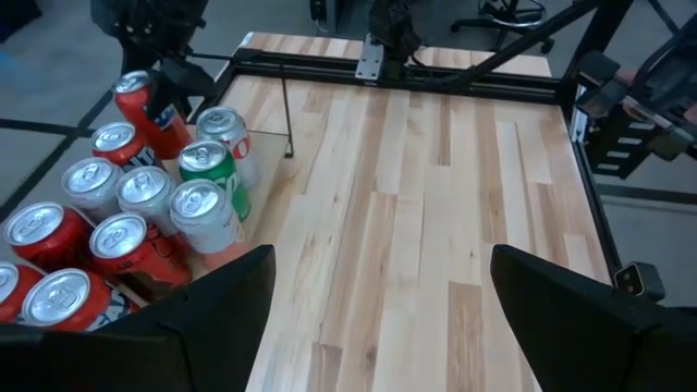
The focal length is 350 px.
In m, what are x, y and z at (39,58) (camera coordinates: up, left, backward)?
(0.910, 2.024, -2.267)

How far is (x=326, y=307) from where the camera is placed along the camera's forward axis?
477mm

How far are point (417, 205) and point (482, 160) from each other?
0.167 meters

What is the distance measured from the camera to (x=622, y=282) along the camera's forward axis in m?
0.482

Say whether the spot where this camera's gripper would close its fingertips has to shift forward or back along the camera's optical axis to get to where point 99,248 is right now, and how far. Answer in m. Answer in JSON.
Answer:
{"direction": "forward", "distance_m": 0.232}

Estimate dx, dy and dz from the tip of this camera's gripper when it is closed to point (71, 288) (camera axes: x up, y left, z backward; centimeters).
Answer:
(-6.3, 26.8, -21.1)

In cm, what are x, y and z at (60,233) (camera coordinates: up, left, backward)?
(-3.6, 29.9, -35.9)

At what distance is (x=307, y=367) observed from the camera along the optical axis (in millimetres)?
431

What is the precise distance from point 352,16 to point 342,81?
196.2cm

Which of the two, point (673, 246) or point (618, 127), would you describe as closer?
point (618, 127)

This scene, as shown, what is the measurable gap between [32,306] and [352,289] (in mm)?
340

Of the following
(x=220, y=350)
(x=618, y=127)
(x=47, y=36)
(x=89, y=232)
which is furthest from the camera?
(x=47, y=36)

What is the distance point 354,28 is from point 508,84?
183.7cm

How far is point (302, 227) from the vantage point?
1.821ft

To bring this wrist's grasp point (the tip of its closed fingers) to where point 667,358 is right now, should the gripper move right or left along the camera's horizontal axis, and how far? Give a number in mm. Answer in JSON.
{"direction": "right", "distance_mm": 38}

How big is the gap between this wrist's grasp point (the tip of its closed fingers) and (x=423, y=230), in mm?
457

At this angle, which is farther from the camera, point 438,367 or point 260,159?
point 260,159

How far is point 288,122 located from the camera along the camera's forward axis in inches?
25.39

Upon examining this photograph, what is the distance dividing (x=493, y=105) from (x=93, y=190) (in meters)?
0.715

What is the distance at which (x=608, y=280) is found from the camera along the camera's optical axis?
19.89 inches

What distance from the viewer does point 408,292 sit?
49.2 centimetres

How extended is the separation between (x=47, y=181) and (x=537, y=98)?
205.8 centimetres

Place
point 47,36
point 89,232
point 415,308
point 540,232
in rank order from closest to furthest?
point 89,232 → point 415,308 → point 540,232 → point 47,36

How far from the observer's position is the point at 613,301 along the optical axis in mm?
69

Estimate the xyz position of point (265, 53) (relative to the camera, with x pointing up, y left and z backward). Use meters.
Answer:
(0.346, 0.207, -0.840)

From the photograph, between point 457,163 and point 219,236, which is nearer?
point 219,236

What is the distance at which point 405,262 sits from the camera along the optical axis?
52.0 centimetres
